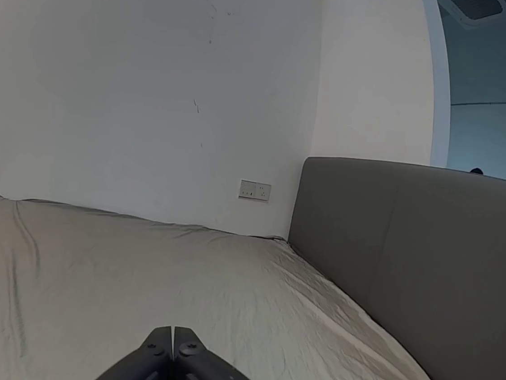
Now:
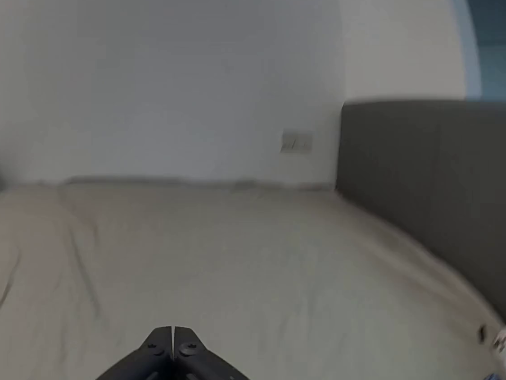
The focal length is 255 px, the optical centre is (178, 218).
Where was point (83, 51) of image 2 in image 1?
[61, 71]
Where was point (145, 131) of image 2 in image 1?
[107, 162]
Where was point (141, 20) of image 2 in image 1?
[122, 50]
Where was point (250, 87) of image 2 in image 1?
[217, 133]
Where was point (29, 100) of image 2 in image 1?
[1, 110]
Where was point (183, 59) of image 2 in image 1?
[155, 96]
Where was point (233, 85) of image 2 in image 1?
[200, 129]
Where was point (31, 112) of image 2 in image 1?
[1, 122]
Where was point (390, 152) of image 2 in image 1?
[345, 213]
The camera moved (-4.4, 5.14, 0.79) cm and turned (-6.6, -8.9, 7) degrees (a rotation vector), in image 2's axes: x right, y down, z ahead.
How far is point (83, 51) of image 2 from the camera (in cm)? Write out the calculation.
In image 1: (61, 71)
Lens distortion: too large to triangulate
Depth by eye ≈ 120.0 cm
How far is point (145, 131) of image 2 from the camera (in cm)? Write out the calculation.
In image 1: (107, 162)
Lens distortion: small
Corrected for the turn = (107, 162) rotated by (6.6, 8.9, -7) degrees = (139, 139)
Parallax in y = 139 − 131 = 8 px, too small to triangulate
Depth by eye ≈ 133.6 cm
